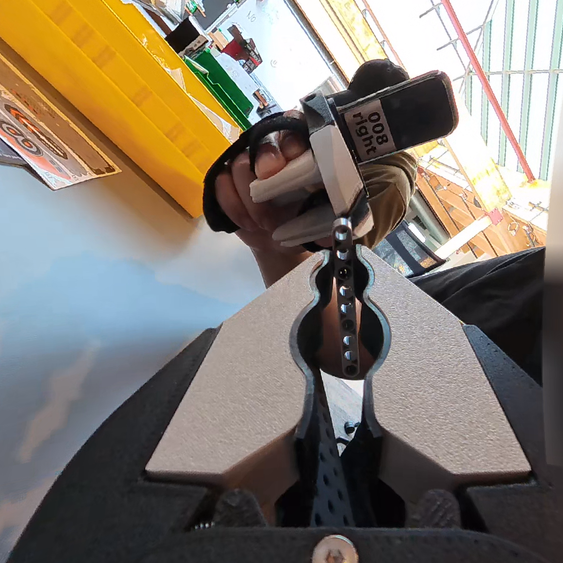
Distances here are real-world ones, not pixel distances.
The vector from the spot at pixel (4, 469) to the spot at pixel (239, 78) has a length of 184.0 cm.
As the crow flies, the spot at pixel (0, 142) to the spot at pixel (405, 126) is 29.3 cm.
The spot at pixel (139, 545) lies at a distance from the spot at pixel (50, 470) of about 15.7 cm.
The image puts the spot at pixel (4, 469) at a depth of 17.6 cm.
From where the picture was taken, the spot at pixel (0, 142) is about 32.2 cm away.
